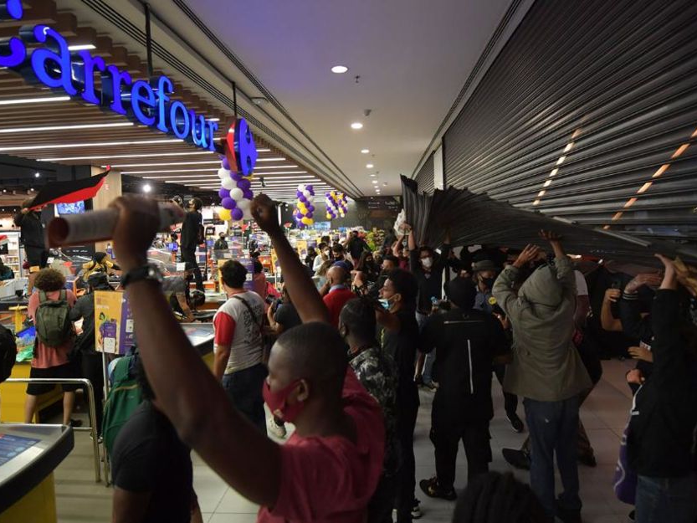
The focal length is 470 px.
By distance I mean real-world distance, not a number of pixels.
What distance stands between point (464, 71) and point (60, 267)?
6.47 m

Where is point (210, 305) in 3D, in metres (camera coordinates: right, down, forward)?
(-2.20, 0.72, 7.77)

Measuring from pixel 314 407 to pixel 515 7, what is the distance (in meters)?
4.11

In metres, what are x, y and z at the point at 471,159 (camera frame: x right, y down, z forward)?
(1.72, -1.42, 6.34)

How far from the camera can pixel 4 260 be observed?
13263 millimetres

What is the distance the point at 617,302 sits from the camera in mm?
3166

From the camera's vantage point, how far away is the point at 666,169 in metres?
1.85

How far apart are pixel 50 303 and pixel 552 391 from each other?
4253mm

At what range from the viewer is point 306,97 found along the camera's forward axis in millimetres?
7086

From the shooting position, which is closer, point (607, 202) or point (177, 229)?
point (607, 202)

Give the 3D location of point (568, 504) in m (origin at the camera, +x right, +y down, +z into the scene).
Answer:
(1.40, 1.55, 2.84)

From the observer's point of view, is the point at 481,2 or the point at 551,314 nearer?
the point at 551,314

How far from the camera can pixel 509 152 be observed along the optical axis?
4.30 meters

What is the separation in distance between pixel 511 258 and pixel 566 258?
2.26 metres

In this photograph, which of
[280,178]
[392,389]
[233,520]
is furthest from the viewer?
[280,178]

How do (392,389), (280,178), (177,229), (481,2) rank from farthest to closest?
(280,178)
(177,229)
(481,2)
(392,389)

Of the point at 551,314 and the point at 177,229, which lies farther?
the point at 177,229

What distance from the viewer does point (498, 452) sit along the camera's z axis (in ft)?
12.7

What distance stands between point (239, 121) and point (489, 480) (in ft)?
21.2

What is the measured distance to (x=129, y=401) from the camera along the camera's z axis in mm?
2523

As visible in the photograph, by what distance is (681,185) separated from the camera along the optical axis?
170 cm

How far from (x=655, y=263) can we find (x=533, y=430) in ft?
5.75

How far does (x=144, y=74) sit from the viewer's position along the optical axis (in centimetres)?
582
